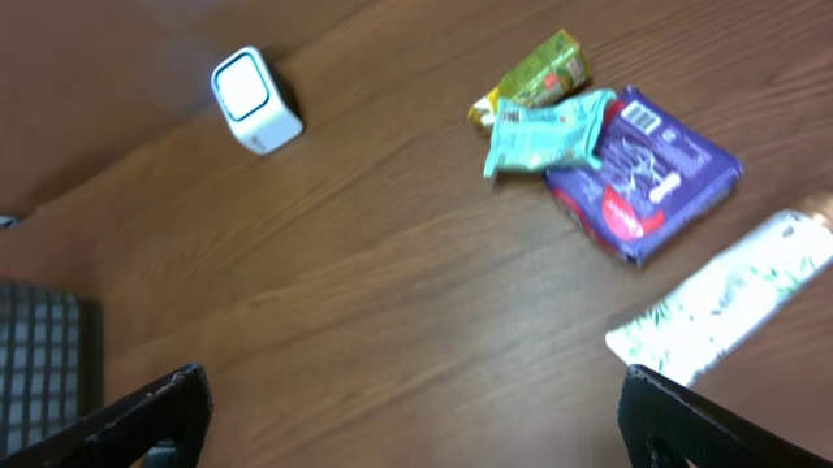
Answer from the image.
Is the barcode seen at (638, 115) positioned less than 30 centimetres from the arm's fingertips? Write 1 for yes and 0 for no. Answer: 0
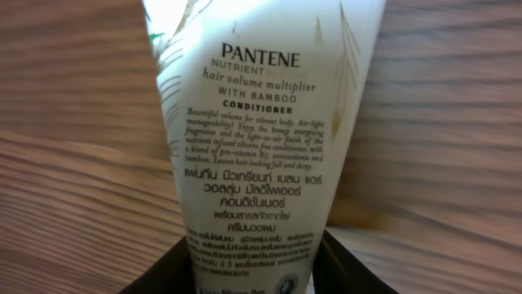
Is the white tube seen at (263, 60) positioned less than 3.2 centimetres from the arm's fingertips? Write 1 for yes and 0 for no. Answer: 0
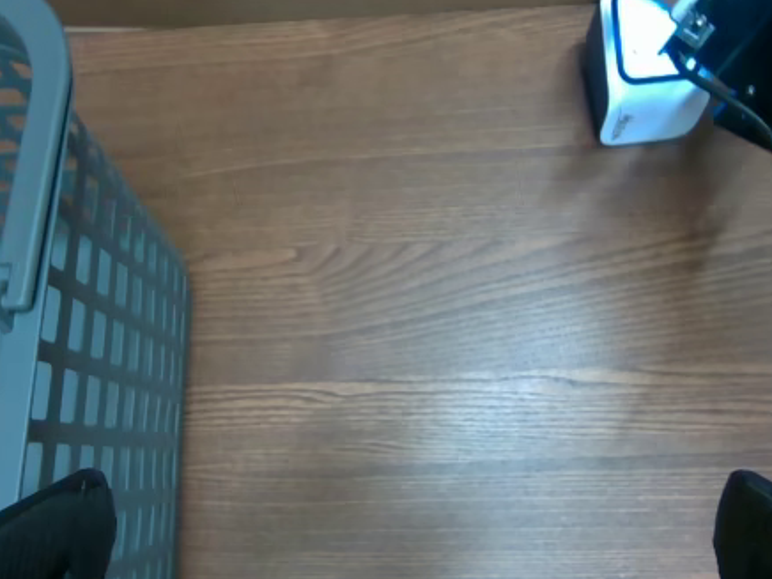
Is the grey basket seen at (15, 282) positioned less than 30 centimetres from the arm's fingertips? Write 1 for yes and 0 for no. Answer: 1
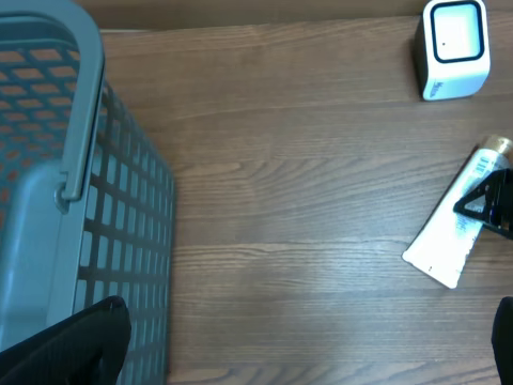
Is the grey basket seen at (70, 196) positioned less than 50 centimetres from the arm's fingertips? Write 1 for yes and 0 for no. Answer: 1
